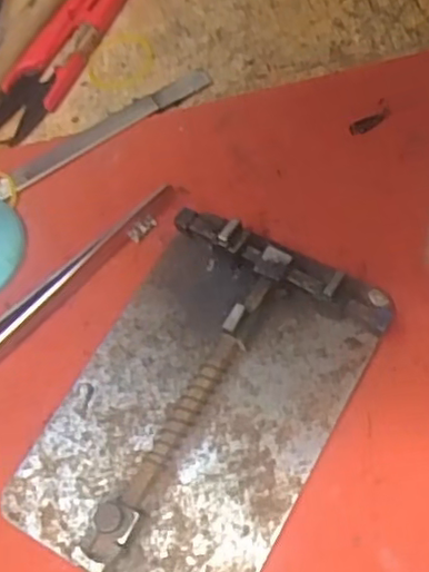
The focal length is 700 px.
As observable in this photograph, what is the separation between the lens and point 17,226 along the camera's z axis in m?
0.257

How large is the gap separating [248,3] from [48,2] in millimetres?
85

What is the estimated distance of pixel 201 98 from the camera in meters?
0.282

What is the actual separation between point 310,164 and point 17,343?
121 mm

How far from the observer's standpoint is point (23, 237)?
0.256 metres

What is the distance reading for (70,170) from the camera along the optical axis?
10.66 inches

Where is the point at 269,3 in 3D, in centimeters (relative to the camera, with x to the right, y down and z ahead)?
(2.4, -12.1, 29.8)

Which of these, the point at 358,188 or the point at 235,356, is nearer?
the point at 235,356

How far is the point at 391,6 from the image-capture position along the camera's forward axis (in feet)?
0.940

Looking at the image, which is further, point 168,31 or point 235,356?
point 168,31

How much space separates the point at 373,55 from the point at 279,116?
0.050 metres

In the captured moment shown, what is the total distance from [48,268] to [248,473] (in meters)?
0.104

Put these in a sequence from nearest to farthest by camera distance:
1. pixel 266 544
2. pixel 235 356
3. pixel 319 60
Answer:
pixel 266 544 → pixel 235 356 → pixel 319 60

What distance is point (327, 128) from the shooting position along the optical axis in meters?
0.260

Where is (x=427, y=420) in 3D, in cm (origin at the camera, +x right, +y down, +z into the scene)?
(6.5, 4.1, 20.9)

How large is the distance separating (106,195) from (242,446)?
4.28 inches

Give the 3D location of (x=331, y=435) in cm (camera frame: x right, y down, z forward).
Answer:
(3.6, 4.5, 21.0)

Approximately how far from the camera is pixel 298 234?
0.244m

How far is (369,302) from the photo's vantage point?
22.3 centimetres

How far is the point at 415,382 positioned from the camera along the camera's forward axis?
21.4 cm

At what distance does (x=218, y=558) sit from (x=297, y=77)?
0.602 ft

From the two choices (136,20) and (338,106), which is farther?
(136,20)

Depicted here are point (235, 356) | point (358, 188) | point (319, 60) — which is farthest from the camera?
point (319, 60)
